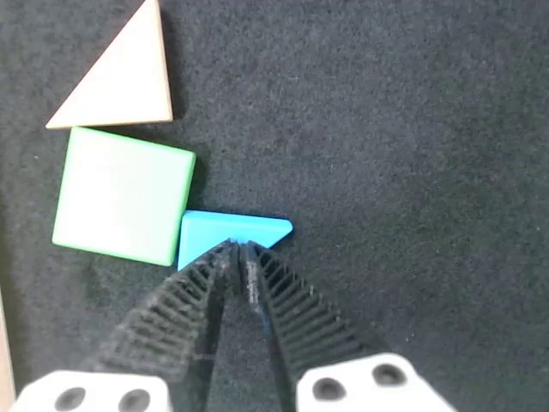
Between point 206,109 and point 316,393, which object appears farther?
point 206,109

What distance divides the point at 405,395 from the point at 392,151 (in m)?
0.081

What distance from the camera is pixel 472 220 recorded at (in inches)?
5.38

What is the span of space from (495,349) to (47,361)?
0.160m

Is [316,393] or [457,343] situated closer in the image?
[316,393]

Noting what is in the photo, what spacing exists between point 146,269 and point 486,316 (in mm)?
122

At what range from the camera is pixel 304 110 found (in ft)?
0.421

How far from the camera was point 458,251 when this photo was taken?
5.43 inches

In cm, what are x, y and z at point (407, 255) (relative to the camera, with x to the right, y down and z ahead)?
(4.5, 1.7, 13.7)

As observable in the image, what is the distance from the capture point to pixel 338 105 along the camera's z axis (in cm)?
12.9

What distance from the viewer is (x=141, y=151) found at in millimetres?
116

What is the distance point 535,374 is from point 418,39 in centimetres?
13.1

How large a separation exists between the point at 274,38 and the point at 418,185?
6.9 cm

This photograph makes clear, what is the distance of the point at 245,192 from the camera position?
0.130 m

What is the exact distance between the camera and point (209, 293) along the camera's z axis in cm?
10.0

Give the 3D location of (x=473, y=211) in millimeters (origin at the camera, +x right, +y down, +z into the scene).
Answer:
(68, 2, 136)

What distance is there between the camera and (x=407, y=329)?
140 mm

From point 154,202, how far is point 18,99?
5.5 cm

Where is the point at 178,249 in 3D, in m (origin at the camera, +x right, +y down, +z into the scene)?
(-0.034, 0.014, 0.127)

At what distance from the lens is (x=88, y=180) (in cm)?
11.6
